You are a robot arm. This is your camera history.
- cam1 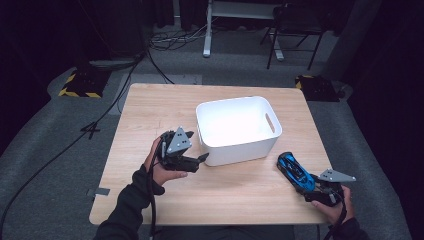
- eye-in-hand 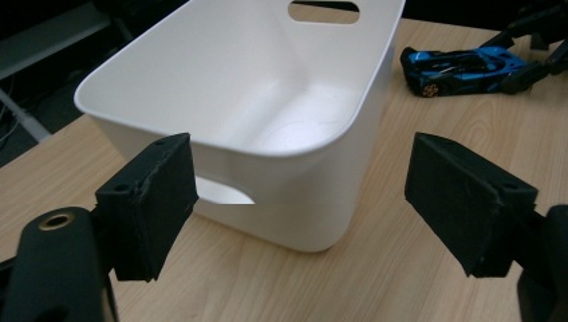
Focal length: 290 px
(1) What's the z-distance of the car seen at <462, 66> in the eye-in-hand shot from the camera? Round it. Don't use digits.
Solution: thirty-five centimetres
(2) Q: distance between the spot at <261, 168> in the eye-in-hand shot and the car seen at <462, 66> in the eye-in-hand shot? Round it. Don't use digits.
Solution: thirty-three centimetres
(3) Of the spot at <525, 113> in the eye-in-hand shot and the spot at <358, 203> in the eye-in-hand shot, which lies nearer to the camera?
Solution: the spot at <358, 203> in the eye-in-hand shot
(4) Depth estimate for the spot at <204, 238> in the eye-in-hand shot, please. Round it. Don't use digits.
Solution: twenty-seven centimetres
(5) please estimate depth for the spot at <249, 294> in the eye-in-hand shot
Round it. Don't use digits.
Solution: twenty-three centimetres
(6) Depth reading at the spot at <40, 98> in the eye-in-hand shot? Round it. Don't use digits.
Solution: one hundred seventy-four centimetres
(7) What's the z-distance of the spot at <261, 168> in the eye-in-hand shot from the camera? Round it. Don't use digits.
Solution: sixteen centimetres
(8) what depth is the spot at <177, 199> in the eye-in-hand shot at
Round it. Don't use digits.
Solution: nine centimetres
